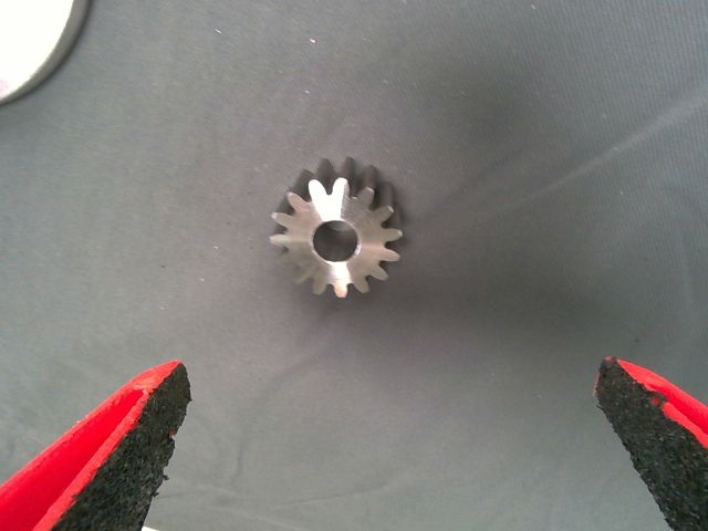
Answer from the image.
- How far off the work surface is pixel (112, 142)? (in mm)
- 0 millimeters
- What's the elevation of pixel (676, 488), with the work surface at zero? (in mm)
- 100 millimeters
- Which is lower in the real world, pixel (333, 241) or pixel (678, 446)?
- Pixel (333, 241)
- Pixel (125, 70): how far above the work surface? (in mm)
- 0 millimeters
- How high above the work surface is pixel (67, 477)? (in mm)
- 110 millimeters
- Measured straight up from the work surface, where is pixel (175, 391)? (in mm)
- 84 millimeters
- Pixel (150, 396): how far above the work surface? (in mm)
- 92 millimeters
